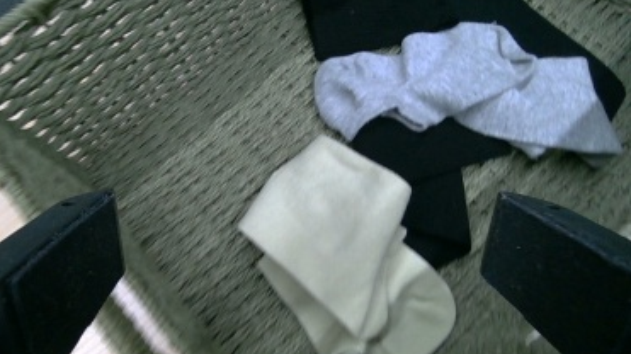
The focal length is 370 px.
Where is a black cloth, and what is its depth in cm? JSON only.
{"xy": [429, 155], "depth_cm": 23.6}
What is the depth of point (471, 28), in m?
0.265
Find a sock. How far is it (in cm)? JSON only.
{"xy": [533, 106], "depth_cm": 22.7}
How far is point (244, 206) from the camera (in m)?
0.253
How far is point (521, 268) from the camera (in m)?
0.082
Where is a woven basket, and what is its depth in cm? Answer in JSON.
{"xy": [138, 96], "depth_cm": 25.3}
